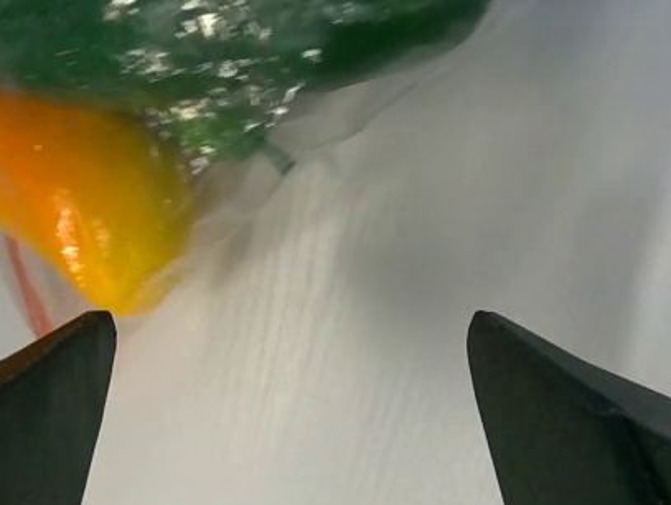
**Question:** how far away is the point at <192, 299> from the point at <129, 454>
Options: 73 millimetres | 38 millimetres
**Answer:** 73 millimetres

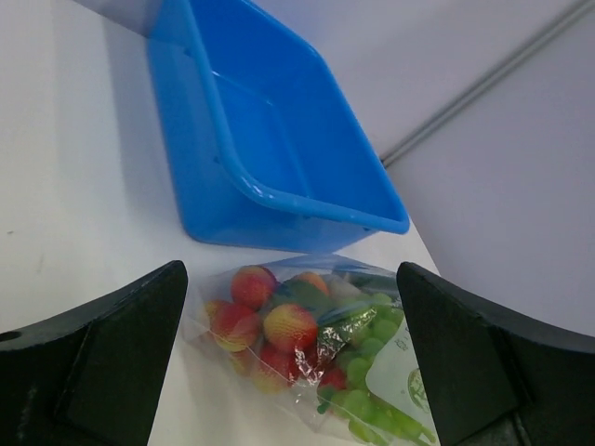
**Question:** how far away is the point at <45, 129> from the point at <506, 129>
Options: 1522 millimetres | 892 millimetres
**Answer:** 892 millimetres

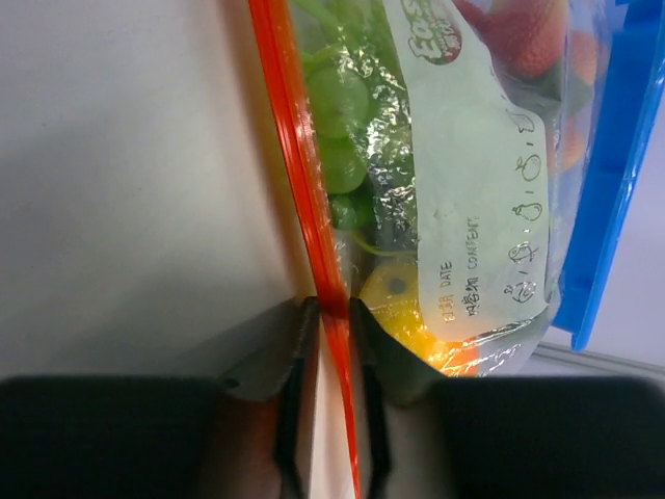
**Question:** how far away is the point at <162, 322> from the point at <513, 284>
Options: 89 millimetres | 62 millimetres | 184 millimetres | 128 millimetres
**Answer:** 128 millimetres

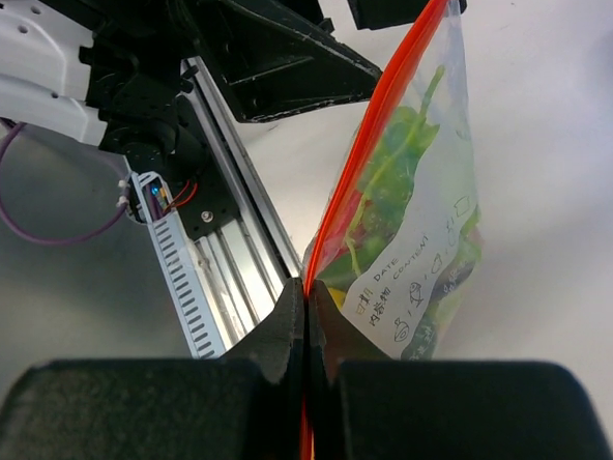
**Question:** how far away is the point at <75, 63> from the point at <584, 365>
Options: 467 millimetres | 902 millimetres
**Answer:** 467 millimetres

